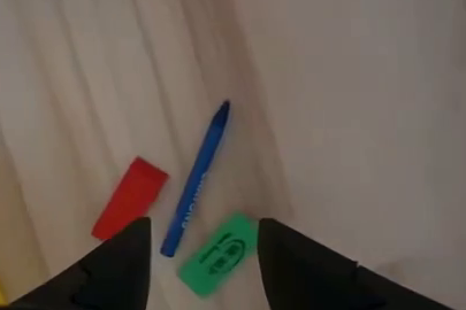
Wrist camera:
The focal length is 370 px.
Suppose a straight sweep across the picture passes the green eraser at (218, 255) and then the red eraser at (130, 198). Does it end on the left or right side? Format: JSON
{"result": "left"}
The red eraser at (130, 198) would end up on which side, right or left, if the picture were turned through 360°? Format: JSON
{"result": "left"}
